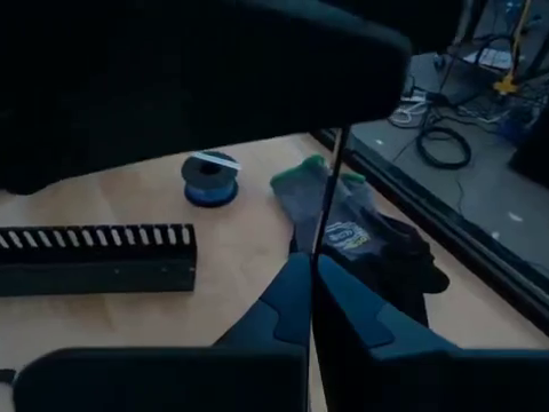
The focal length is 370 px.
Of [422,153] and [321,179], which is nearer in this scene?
[321,179]

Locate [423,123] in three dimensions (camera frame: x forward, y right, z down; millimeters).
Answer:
(2141, 860, -479)

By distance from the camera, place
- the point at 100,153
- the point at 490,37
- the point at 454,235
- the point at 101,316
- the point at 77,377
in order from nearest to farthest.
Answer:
the point at 77,377 < the point at 100,153 < the point at 101,316 < the point at 454,235 < the point at 490,37

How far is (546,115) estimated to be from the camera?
165.2 cm

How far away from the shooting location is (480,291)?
0.394 meters

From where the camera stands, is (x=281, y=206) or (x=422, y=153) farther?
(x=422, y=153)

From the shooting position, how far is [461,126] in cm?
213.2

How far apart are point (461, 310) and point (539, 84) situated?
2429 mm

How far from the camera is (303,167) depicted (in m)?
0.463

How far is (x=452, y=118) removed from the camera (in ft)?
7.250

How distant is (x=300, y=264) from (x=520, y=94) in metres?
2.526

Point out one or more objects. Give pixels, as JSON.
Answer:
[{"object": "thin black ziptie", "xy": [328, 212]}]

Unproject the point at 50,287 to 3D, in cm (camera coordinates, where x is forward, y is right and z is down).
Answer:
(36.0, -21.8, 8.0)

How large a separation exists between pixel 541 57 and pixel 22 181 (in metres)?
2.726

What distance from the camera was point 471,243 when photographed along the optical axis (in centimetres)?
42.1

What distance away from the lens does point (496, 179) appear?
1829mm

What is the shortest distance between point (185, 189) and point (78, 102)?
407mm

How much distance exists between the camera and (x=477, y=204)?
66.67 inches
